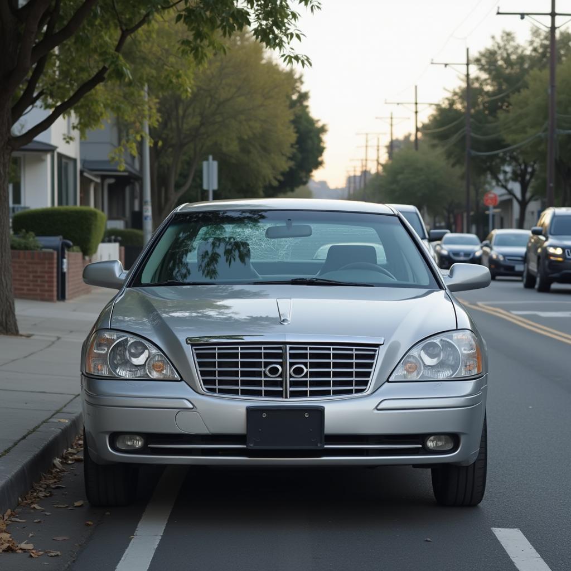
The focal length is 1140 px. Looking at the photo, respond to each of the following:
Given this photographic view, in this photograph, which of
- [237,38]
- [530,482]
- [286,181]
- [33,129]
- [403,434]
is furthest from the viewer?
[286,181]

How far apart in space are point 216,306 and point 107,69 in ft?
29.9

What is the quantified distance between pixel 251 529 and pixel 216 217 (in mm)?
2185

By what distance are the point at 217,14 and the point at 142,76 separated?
3.42 meters

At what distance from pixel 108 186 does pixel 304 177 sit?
943 inches

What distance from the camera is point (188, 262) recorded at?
6582 millimetres

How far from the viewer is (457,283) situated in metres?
6.88

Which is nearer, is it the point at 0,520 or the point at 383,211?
the point at 0,520

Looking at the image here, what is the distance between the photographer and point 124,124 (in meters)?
38.1

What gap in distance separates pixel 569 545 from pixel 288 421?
1.41 m

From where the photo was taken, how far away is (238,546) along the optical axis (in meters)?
5.15

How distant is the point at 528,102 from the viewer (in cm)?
5938

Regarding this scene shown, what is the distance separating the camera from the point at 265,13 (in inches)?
546

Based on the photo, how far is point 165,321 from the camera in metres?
5.54

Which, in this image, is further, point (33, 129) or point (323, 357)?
point (33, 129)

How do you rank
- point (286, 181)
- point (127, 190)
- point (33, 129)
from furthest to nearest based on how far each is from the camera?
point (286, 181) → point (127, 190) → point (33, 129)

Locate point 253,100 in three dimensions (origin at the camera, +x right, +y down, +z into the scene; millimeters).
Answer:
(-1207, -6977, 42906)

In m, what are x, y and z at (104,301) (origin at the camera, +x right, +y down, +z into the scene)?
(-3.35, 0.29, 21.12)

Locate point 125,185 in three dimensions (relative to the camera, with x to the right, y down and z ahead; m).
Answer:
(-6.83, -4.27, 48.59)

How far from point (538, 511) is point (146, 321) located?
2.25m

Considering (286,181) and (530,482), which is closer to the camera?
(530,482)

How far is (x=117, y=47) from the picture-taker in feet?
46.9

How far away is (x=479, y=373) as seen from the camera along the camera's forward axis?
5582mm
